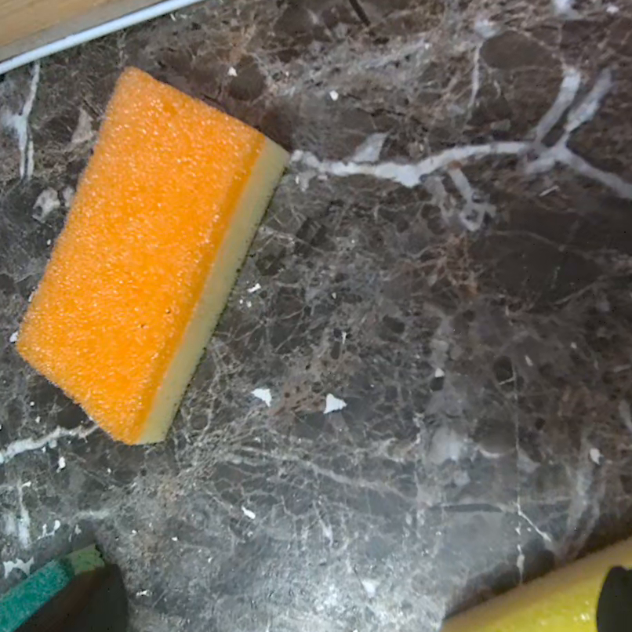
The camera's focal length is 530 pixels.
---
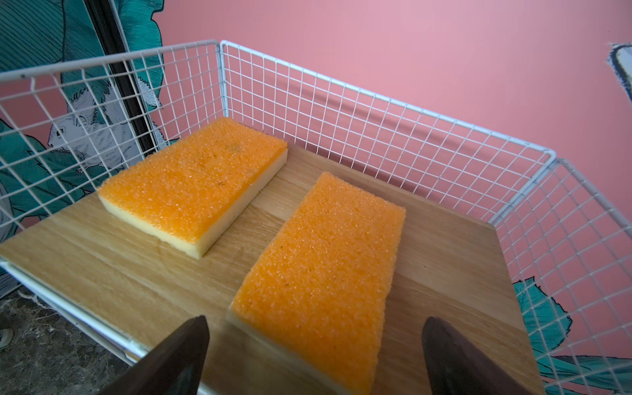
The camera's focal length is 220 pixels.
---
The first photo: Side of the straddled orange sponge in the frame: left.
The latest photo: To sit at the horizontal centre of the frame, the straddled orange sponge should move right.
